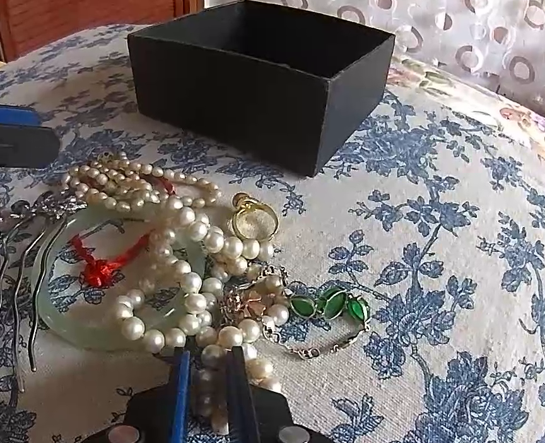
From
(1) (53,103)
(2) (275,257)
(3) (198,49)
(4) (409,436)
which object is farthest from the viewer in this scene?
(1) (53,103)

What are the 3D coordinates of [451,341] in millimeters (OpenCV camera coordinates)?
(75, 46, 142)

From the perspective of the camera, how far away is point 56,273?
0.477ft

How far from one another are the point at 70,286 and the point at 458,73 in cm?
215.2

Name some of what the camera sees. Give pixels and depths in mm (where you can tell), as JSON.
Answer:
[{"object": "pale green jade bangle", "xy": [70, 325]}, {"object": "gold ring", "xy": [255, 222]}, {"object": "green-stone chain bracelet", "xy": [327, 310]}, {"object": "blue-flowered bedspread", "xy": [494, 345], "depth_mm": 142}, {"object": "black box", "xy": [261, 86], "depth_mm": 182}, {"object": "silver hair comb", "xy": [33, 209], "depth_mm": 170}]

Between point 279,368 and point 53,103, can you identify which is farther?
point 53,103

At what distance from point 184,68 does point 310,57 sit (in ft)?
0.411

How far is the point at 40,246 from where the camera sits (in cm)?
15.5

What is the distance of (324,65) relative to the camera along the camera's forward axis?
283 mm

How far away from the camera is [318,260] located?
0.165m

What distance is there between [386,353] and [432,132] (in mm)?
187

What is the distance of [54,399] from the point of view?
0.351 ft

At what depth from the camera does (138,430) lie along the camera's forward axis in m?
0.071

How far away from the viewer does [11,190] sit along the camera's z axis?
0.182 meters

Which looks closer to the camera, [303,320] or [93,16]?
[303,320]

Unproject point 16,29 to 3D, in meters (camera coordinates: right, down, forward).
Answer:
(-0.594, -0.500, 0.718)

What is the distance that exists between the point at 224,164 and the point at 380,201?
0.277 ft

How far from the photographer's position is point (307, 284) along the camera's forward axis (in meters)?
0.155
